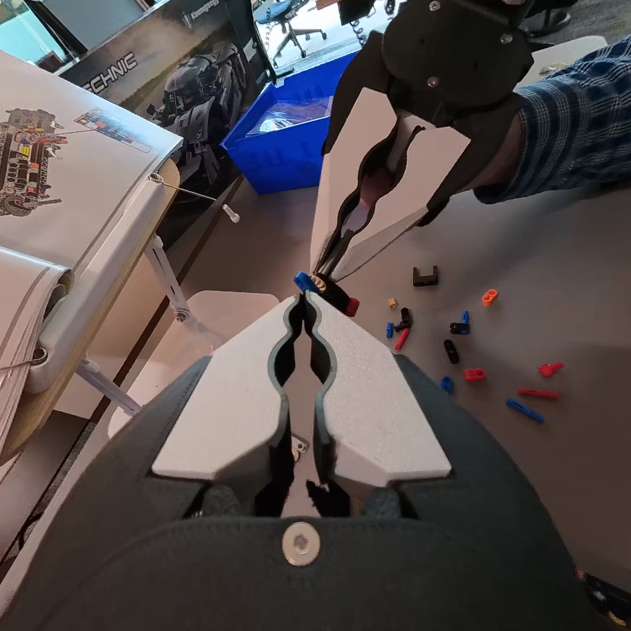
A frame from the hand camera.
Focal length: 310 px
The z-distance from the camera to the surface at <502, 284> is 30.3 centimeters.
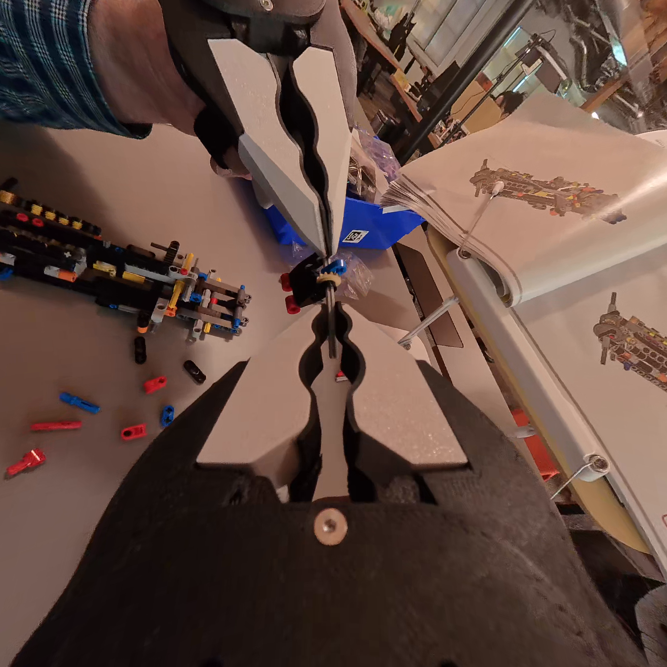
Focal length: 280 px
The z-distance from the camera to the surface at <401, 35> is 371.7 centimeters.
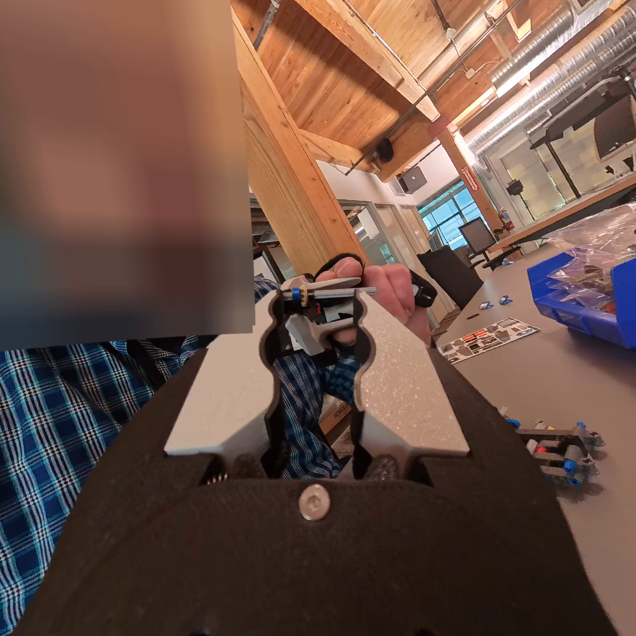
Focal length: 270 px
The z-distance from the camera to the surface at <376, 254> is 462.4 centimeters.
